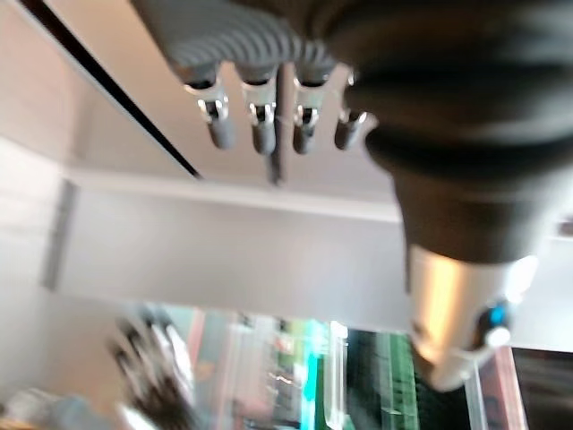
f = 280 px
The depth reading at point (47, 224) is 89 centimetres.
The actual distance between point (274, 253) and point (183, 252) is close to 28 centimetres.
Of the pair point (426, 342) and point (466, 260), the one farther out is point (426, 342).
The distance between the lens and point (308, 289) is 80 centimetres.
